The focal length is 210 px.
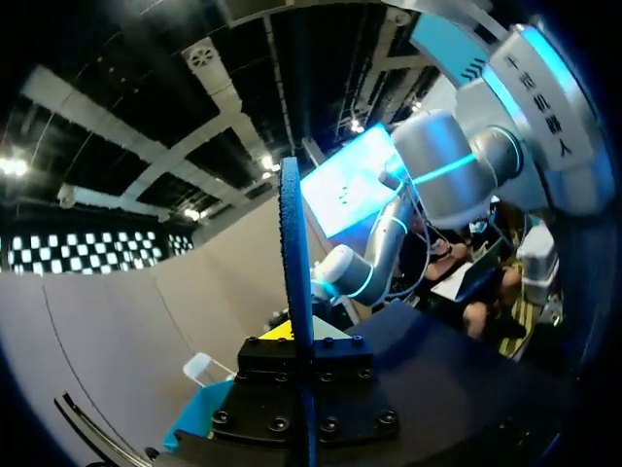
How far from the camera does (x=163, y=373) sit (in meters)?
1.327

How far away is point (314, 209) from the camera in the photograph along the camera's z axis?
81.13 inches

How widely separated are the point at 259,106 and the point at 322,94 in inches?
74.09

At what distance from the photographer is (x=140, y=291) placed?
1.617 meters

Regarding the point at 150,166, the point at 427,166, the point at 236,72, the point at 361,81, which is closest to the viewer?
the point at 427,166

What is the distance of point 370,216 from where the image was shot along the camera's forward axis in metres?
1.808

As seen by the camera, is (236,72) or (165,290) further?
(236,72)

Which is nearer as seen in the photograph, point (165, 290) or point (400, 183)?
point (400, 183)

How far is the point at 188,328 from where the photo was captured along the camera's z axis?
1.994m

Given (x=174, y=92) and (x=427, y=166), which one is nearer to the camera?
(x=427, y=166)

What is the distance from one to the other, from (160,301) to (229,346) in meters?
1.043

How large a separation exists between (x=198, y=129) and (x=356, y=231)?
474.1 centimetres

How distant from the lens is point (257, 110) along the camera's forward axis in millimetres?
4677

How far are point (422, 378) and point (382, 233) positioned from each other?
1.413ft

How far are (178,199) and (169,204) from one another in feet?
1.316

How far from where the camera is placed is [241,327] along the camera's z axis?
8.094ft

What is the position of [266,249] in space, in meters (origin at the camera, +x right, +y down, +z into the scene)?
(-0.500, 0.134, 2.391)

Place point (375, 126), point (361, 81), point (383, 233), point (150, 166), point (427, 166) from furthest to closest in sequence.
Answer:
1. point (361, 81)
2. point (150, 166)
3. point (375, 126)
4. point (383, 233)
5. point (427, 166)

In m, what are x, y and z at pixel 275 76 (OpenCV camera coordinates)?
(-0.818, -3.925, 3.811)

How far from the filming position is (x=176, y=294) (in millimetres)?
2066

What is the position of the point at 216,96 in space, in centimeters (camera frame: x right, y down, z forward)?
(-213.5, -324.3, 354.6)

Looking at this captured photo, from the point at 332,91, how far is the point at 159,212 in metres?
7.248

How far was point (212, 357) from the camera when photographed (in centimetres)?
202.6
